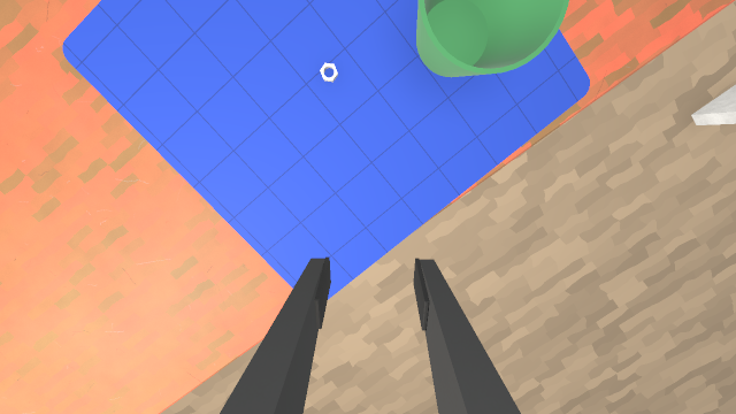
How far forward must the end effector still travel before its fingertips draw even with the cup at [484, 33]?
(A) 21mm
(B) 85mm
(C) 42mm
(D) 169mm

(D) 169mm

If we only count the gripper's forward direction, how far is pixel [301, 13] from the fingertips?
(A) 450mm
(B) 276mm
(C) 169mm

(C) 169mm

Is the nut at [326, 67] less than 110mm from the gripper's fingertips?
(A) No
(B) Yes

(A) No

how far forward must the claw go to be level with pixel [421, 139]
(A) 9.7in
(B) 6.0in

(B) 6.0in

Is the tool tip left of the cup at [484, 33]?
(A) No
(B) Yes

(B) Yes

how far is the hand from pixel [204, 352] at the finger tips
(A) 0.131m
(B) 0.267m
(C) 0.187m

(B) 0.267m

